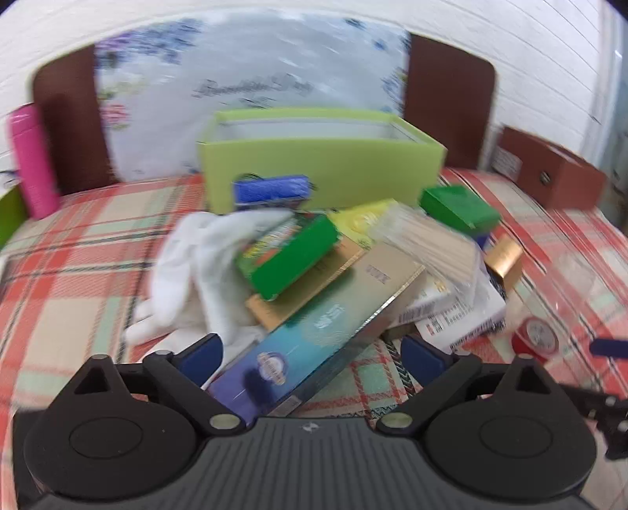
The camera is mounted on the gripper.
The point at (x=521, y=103) is farther from the camera than the point at (x=362, y=43) by 10.8 cm.
Measured from the camera, the farther of the point at (x=538, y=252) and the point at (x=375, y=450) is the point at (x=538, y=252).
The camera depth at the point at (x=335, y=86) is 38.4 cm.
The additional distance from the camera to the point at (x=421, y=28), beyond the point at (x=156, y=385), is 27.1 cm.
